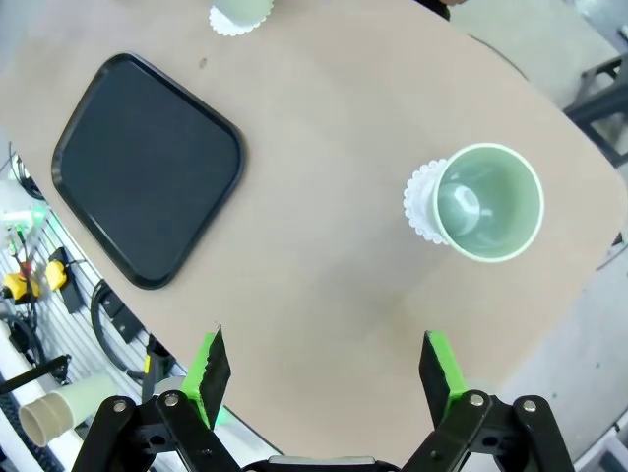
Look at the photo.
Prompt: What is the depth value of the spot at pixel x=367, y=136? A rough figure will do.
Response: 408 millimetres

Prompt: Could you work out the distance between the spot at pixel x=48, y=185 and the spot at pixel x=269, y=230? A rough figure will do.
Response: 445 millimetres

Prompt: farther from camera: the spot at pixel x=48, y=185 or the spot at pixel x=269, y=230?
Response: The spot at pixel x=48, y=185

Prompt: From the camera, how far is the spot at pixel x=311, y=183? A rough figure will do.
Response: 424 millimetres

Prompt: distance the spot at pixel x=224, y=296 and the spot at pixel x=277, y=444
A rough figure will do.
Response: 228 millimetres

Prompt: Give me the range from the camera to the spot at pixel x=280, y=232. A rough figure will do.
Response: 433 millimetres

